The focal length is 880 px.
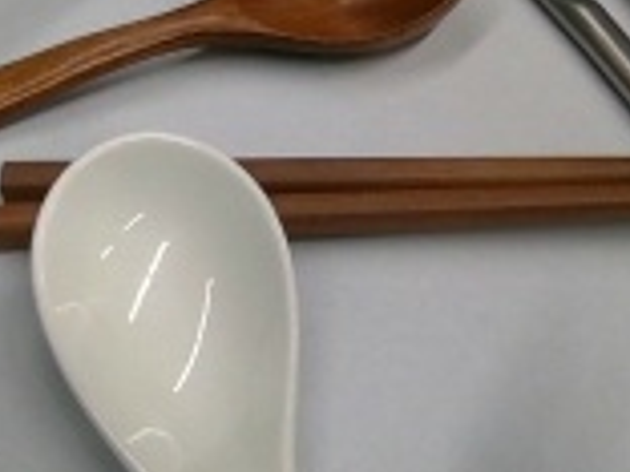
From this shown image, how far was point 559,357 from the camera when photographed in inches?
6.48

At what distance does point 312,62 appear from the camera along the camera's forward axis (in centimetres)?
20.8

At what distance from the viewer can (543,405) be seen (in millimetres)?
157

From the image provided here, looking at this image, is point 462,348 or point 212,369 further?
point 462,348

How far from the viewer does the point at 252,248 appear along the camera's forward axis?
15.4 cm

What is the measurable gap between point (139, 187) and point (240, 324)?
0.100 feet

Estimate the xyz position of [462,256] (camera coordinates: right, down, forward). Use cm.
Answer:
(3.0, 0.4, 17.7)

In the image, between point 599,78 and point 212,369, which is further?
point 599,78

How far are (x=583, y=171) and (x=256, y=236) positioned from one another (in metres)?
0.07

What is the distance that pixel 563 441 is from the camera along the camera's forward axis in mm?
153

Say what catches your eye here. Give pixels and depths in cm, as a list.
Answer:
- white ceramic spoon (163, 304): 14.6 cm
- wooden spoon (54, 70): 18.4 cm
- knife (583, 10): 22.6 cm

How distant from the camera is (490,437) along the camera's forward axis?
0.499 ft

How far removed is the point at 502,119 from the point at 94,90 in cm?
9.3

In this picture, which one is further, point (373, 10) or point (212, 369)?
point (373, 10)

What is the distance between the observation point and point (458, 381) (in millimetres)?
159

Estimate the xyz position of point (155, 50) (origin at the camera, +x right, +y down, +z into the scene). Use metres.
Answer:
(-0.035, -0.041, 0.192)

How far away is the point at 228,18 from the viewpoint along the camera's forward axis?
197mm

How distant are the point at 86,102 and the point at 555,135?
10.6 centimetres
